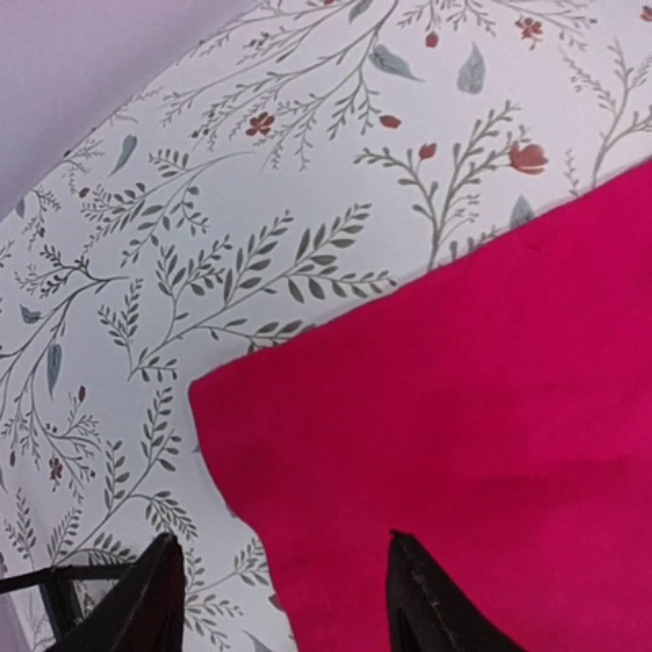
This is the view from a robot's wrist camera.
I want to know the distance between the gripper fingertips and the fabric at x=515, y=410. Measure in millimeters. Reply in plain English.
Answer: I estimate 102 mm.
